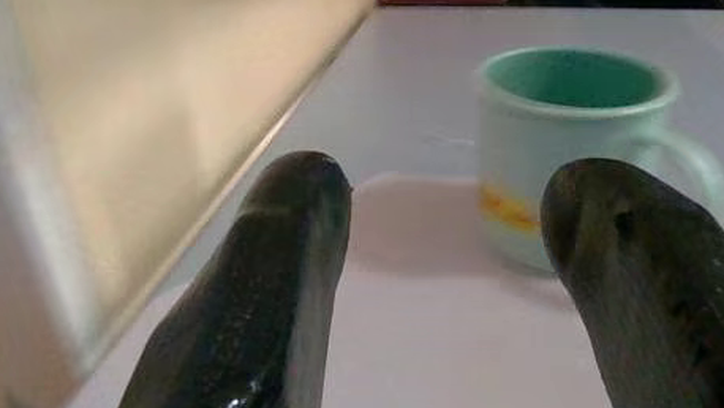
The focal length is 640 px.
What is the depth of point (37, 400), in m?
0.24
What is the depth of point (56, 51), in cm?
22.5
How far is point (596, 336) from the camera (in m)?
0.09
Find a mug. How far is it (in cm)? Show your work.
Pixel: (541, 128)
Opposite edges: (479, 178), (669, 110)
Apparent span = √((669 − 479)² + (178 − 110)²) = 202 px
Physical span ≈ 7.9 cm
Distance from the camera = focal length × physical span / apparent span = 640 × 7.9 / 202 = 25.0 cm
